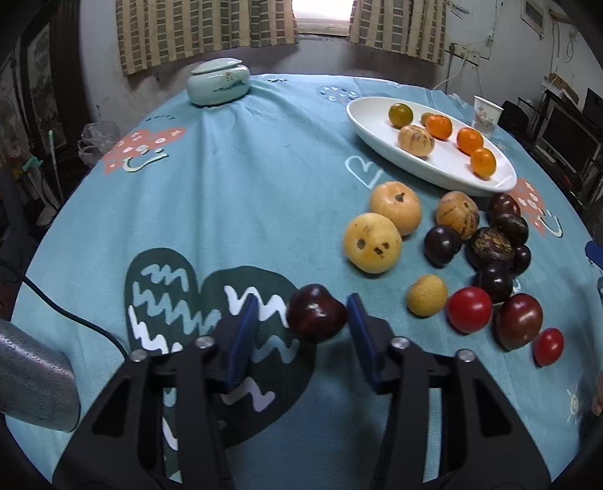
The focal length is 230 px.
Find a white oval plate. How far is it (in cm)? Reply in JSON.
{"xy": [377, 113], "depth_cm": 30.8}
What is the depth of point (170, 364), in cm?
6.6
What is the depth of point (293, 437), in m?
0.083
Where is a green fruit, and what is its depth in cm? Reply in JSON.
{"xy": [400, 114], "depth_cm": 27.6}
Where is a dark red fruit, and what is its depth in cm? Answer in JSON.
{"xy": [317, 319], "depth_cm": 10.6}
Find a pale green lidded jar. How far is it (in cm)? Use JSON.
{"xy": [219, 81], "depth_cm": 34.4}
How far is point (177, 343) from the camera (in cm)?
11.1
